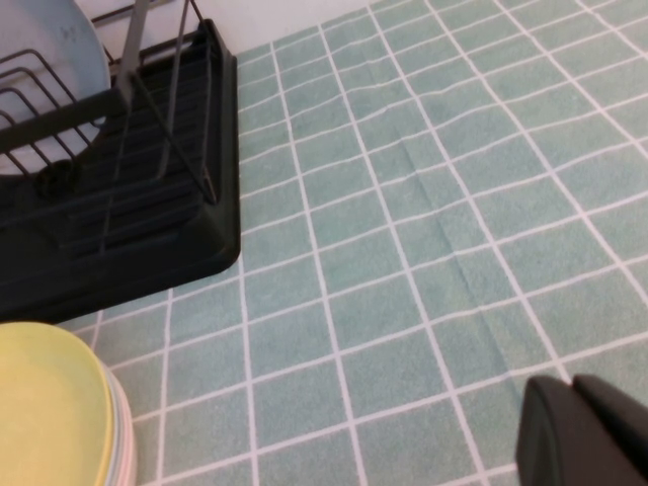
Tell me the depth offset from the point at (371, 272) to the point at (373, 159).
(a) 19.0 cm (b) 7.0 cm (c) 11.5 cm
b

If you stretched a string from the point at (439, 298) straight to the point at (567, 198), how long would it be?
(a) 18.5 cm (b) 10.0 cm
b

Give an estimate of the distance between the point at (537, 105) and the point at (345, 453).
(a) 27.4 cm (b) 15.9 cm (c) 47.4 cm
a

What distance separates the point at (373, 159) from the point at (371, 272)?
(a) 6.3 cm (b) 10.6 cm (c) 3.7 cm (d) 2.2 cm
b

